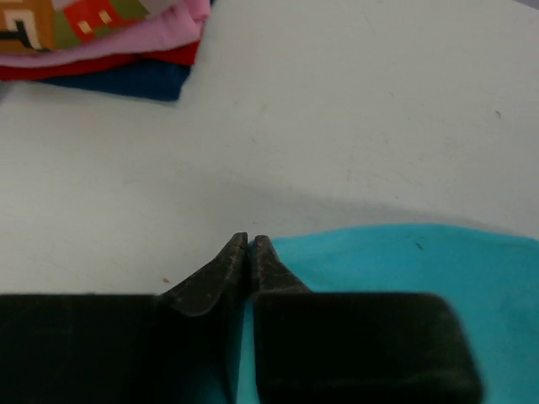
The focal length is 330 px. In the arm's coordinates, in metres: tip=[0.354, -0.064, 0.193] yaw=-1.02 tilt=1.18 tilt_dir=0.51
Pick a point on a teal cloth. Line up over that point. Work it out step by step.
Teal cloth: pixel (485, 273)
Where the gripper would land: (243, 276)
Offset right in the picture ≈ 0.239 m
Offset up in the picture ≈ 0.002 m
Picture right, in the arm's axes = (cos(yaw), sin(yaw)) = (cos(-1.02), sin(-1.02)) = (0.523, -0.852)
Picture up, in the arm's axes = (-sin(yaw), cos(yaw)) = (0.852, 0.523)
Move = offset right * picture right + offset up * picture up = 0.239 * (0.523, -0.852) + 0.002 * (0.852, 0.523) = (0.127, -0.203) m
Target = tip + move = (0.354, -0.064) + (0.127, -0.203) = (0.481, -0.267) m
Distance to move = sqrt(0.127^2 + (-0.203)^2) = 0.239 m
Lined up before moving (within 0.02 m)? 0.239 >= 0.02, so no
